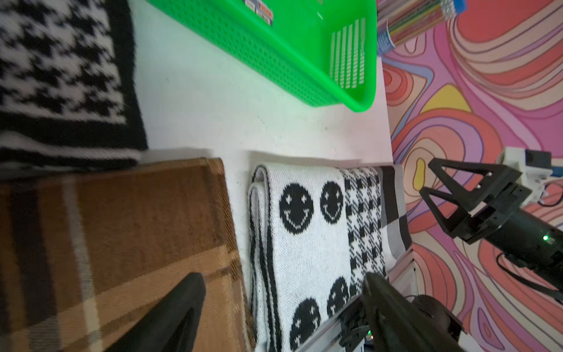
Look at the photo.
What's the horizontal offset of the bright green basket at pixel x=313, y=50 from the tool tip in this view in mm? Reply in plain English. Best guess: 64 millimetres to the right.
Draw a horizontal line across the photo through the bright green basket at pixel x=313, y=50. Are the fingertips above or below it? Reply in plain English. The fingertips appear below the bright green basket at pixel x=313, y=50 in the photo.
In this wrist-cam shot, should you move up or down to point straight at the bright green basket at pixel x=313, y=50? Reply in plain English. In the picture, up.
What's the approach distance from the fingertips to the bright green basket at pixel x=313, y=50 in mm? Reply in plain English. Approx. 386 millimetres.
